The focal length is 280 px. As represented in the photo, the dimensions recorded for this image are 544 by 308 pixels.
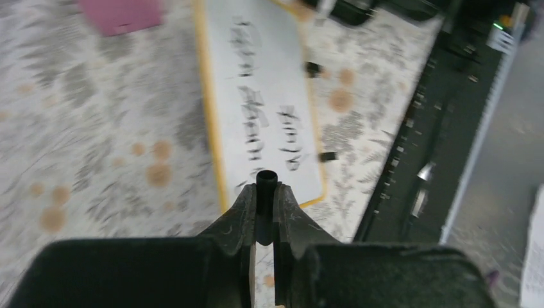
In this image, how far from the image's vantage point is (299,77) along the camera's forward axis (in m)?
0.423

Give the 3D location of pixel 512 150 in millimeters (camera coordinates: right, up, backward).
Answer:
(419, 12, -478)

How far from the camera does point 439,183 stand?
0.468 metres

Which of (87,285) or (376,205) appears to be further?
(376,205)

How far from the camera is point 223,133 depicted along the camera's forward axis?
28.4 cm

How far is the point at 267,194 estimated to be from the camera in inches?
5.29

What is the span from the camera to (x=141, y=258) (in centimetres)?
3.3

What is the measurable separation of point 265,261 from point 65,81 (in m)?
0.442

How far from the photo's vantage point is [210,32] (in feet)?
0.952

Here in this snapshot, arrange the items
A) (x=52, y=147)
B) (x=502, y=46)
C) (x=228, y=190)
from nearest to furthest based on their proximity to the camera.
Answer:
(x=228, y=190) → (x=52, y=147) → (x=502, y=46)

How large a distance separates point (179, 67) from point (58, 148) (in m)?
0.236

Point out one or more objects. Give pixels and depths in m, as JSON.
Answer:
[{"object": "small black cap", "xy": [266, 177], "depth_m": 0.137}]

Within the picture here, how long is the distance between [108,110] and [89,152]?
75 mm

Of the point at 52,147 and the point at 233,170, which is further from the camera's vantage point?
the point at 52,147

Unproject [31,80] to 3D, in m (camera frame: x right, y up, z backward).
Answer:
(-0.397, 0.126, -0.447)

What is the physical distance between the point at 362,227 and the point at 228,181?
0.282 meters

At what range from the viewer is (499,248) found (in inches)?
18.37

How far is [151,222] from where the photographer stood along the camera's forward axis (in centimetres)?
44.4
